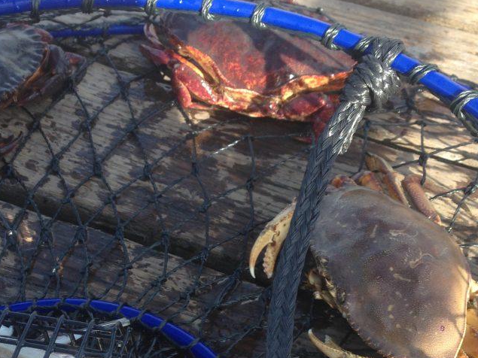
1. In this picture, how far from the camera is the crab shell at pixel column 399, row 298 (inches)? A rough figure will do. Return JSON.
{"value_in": 22}
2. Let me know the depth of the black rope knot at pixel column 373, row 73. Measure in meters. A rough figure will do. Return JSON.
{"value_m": 0.56}
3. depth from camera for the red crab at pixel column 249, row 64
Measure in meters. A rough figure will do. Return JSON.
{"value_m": 0.68}
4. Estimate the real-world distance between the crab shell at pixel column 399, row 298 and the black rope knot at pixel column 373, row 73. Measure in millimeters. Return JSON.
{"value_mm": 149}
